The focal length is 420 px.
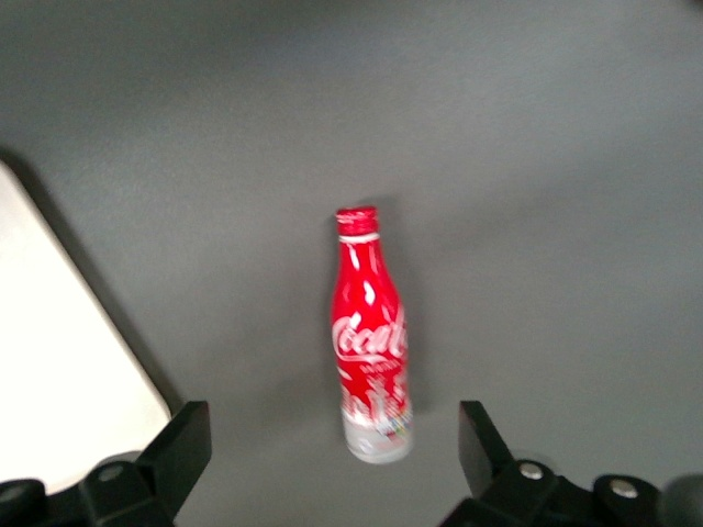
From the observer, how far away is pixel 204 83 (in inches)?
11.12

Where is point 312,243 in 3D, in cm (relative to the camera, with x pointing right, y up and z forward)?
(-3.2, 1.5, 31.3)

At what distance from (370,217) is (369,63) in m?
0.106

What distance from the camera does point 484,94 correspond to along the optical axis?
0.293m

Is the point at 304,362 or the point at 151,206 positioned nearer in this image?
the point at 151,206

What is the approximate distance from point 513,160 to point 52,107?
0.319 m

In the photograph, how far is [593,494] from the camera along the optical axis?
94 millimetres

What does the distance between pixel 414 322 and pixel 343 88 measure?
0.180m

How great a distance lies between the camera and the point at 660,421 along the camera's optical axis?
364 mm

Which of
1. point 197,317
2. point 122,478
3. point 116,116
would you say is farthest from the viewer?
point 197,317

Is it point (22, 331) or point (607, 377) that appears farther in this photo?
point (607, 377)

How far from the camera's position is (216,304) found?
32.1 cm

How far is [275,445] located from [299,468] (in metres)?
0.031

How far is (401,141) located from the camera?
0.980 feet

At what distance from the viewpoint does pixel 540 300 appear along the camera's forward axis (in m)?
0.333

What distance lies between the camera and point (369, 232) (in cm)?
27.7

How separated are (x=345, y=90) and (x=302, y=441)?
278 mm

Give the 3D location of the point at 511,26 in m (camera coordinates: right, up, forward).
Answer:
(0.104, 0.160, 0.282)

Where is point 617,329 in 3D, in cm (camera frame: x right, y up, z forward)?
(21.2, -5.4, 34.1)

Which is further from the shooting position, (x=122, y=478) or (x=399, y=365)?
(x=399, y=365)

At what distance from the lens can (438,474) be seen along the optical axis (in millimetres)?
368

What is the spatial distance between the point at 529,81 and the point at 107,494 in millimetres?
319

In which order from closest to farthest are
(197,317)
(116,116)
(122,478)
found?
1. (122,478)
2. (116,116)
3. (197,317)
